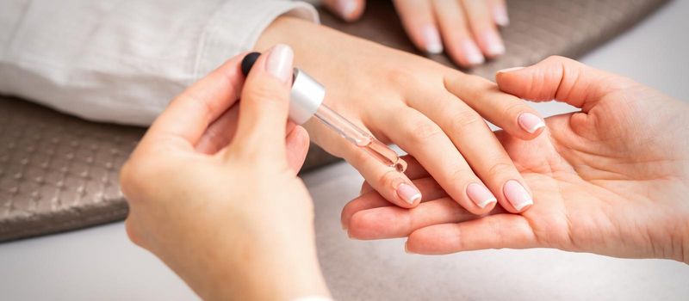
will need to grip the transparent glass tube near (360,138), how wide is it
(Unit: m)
0.007 metres

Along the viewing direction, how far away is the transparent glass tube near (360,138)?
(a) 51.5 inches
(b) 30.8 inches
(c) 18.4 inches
c

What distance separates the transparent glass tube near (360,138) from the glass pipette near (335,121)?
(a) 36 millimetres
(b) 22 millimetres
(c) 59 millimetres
b

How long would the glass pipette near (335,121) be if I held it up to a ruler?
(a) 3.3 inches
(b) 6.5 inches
a

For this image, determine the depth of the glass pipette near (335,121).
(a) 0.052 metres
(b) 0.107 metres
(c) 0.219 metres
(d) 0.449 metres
d

